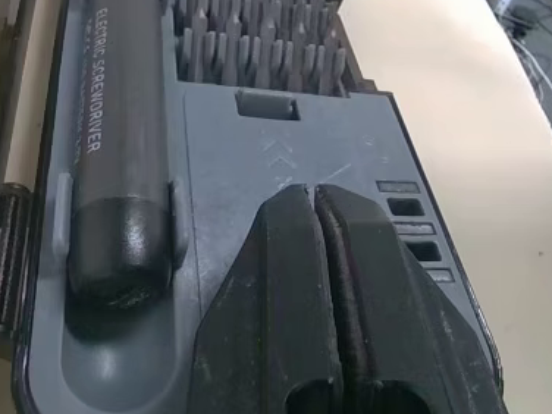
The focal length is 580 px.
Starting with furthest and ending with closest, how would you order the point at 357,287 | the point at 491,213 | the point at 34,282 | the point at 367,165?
1. the point at 491,213
2. the point at 367,165
3. the point at 34,282
4. the point at 357,287

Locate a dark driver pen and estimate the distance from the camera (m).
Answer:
[113, 99], 0.111 m

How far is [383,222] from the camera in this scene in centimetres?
7.9

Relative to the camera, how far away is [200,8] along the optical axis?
0.143 m

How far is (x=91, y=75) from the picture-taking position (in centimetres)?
11.7

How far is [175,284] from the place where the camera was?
0.097 m

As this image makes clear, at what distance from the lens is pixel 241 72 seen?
0.461 feet

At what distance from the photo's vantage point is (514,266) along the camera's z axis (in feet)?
0.500

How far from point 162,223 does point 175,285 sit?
11 millimetres

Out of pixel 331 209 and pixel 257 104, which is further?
pixel 257 104

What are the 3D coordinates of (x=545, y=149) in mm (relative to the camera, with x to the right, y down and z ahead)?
(86, -19, 187)

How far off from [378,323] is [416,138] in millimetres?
117

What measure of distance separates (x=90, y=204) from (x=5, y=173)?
1.22 inches

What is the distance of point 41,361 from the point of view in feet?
0.293

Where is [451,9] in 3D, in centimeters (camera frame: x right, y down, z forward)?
(7.0, -7.9, 22.6)

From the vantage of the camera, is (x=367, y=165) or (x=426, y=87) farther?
(x=426, y=87)

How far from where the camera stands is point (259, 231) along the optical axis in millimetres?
86

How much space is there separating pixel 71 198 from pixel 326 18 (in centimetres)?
9.0
